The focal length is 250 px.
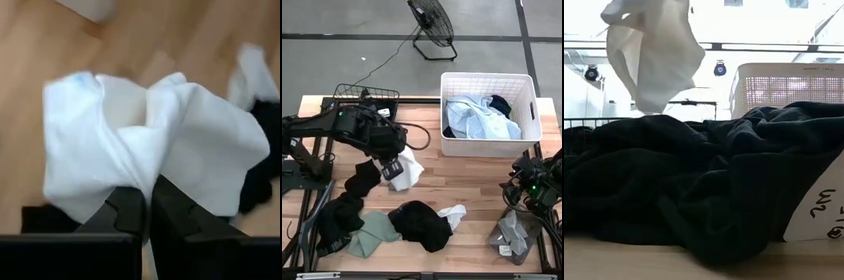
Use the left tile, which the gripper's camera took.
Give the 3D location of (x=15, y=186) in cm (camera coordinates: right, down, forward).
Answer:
(-19.6, 7.3, 37.9)

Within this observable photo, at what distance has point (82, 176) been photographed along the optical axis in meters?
0.101

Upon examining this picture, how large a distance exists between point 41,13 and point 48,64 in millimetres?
82

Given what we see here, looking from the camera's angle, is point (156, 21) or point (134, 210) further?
point (156, 21)

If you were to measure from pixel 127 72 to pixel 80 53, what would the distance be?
8.1 centimetres

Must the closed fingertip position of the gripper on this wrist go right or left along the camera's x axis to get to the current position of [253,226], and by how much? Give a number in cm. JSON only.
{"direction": "right", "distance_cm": 18.5}

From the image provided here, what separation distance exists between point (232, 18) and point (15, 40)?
14.03 inches

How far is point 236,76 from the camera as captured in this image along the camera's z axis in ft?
1.370

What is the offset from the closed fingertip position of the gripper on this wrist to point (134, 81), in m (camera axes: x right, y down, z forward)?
(-0.010, -0.115, 0.298)

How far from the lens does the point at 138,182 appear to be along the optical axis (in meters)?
0.089

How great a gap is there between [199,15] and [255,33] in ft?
0.325

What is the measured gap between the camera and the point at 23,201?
380 millimetres

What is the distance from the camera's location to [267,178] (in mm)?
382

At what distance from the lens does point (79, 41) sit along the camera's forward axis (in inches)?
15.58

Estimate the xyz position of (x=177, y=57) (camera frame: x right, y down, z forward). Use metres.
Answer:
(0.059, -0.135, 0.417)

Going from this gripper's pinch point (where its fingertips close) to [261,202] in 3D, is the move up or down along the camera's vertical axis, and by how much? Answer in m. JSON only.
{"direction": "down", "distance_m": 0.076}

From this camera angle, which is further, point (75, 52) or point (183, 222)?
point (75, 52)

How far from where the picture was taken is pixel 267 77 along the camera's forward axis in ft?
1.399

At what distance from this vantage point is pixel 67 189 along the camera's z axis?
0.343ft

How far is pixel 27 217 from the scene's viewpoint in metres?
0.358

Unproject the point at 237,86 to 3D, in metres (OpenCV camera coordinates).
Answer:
(0.154, -0.086, 0.416)

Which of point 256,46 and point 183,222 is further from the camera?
point 256,46

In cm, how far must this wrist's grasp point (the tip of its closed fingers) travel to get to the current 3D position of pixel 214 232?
5.3

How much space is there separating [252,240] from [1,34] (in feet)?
1.484

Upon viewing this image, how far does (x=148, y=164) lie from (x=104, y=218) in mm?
36
